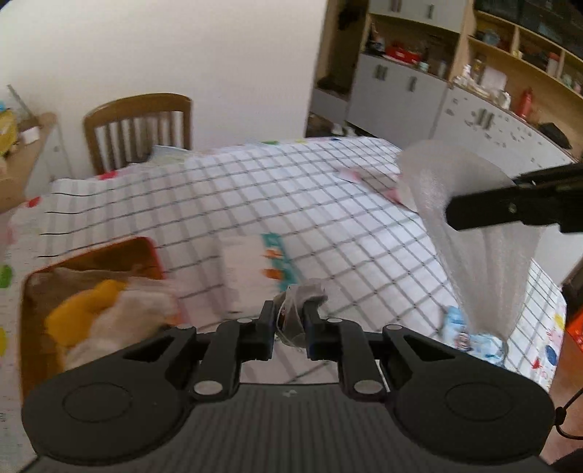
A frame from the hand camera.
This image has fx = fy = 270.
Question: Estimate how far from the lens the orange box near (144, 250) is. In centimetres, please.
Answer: About 28.5 cm.

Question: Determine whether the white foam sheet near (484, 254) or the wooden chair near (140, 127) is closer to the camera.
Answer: The white foam sheet.

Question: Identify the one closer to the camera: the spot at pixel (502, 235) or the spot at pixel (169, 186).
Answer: The spot at pixel (502, 235).

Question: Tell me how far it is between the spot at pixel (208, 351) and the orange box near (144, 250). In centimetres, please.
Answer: About 25.2 cm.

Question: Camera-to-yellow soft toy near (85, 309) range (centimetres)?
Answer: About 20.7 cm.

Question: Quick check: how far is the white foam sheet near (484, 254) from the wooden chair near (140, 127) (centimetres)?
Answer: About 117.2 cm.

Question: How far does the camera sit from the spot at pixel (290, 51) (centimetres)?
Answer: About 111.5 cm.

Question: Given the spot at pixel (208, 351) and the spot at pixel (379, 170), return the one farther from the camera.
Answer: The spot at pixel (379, 170).

